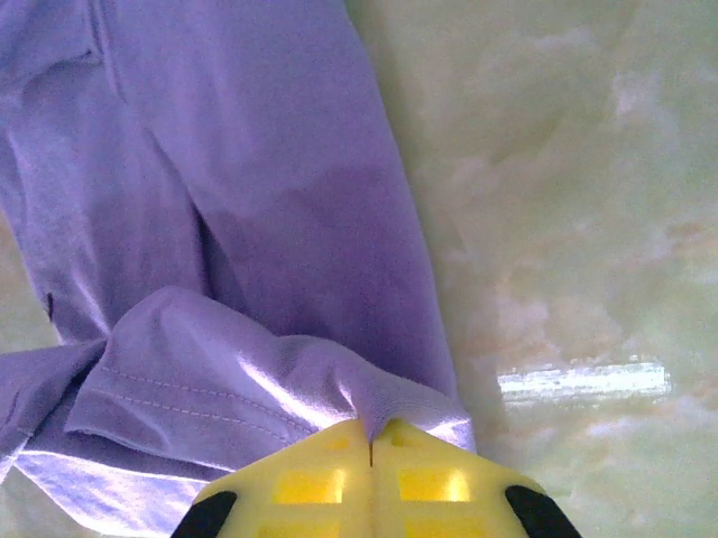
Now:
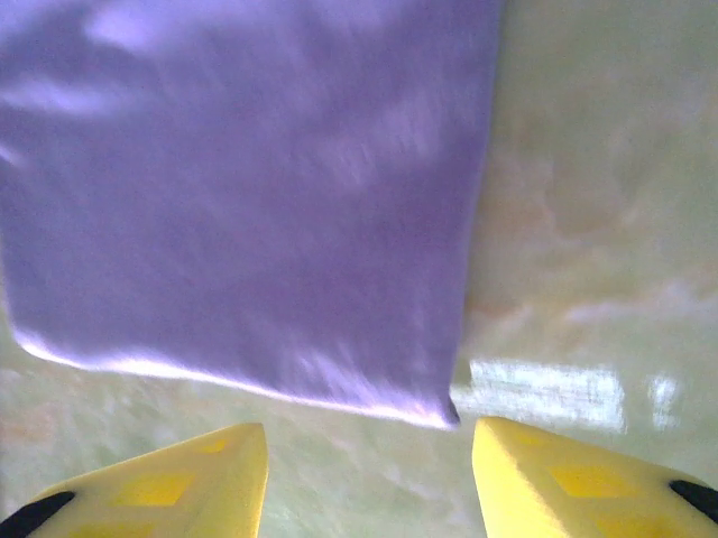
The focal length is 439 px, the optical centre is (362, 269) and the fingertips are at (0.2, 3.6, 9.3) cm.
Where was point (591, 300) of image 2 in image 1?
[609, 417]
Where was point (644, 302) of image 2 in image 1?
[659, 414]
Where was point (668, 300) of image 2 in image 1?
[681, 411]
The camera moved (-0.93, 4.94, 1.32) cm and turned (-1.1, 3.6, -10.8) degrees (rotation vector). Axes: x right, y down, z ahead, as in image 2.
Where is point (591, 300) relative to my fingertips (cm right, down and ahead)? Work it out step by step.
In image 1: (609, 417)
Lens distortion: small
With the camera's turn undone = (609, 417) rotated by (1.1, -3.6, 10.8) degrees = (543, 443)
Shift in y = 443 - 300 = 143 px
Pixels from centre = 443 - 269 = 174 px
Depth = (focal length * move down - pixels from centre * move ahead) / shift = (439 * 4.94 - 174 * 1.32) / 143 = (2168.66 - 229.68) / 143 = 1938.98 / 143 = 13.6 cm
Right of the camera = (x - centre x) * depth / focal length = (591 - 362) * 13.6 / 439 = 7.1 cm
Down from the camera = (y - centre y) * depth / focal length = (300 - 269) * 13.6 / 439 = 1.0 cm
From the fingertips = (right, down, depth) - fingertips = (7.1, 1.0, 13.6) - (0.2, 3.6, 9.3) = (6.9, -2.6, 4.3) cm
Is that point where the fingertips would close? no
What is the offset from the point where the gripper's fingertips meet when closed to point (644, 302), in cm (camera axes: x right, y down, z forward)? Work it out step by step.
In image 1: (659, 414)
Lens distortion: small
With the camera's turn undone = (659, 414) rotated by (1.1, -3.6, 10.8) degrees = (589, 448)
Shift in y = 448 - 302 = 146 px
Pixels from centre = 448 - 269 = 179 px
Depth = (focal length * move down - pixels from centre * move ahead) / shift = (439 * 4.94 - 179 * 1.32) / 146 = (2168.66 - 236.28) / 146 = 1932.38 / 146 = 13.2 cm
Right of the camera = (x - centre x) * depth / focal length = (644 - 362) * 13.2 / 439 = 8.5 cm
Down from the camera = (y - centre y) * depth / focal length = (302 - 269) * 13.2 / 439 = 1.0 cm
From the fingertips = (right, down, depth) - fingertips = (8.5, 1.0, 13.2) - (0.2, 3.6, 9.3) = (8.3, -2.6, 3.9) cm
Is that point where the fingertips would close? no
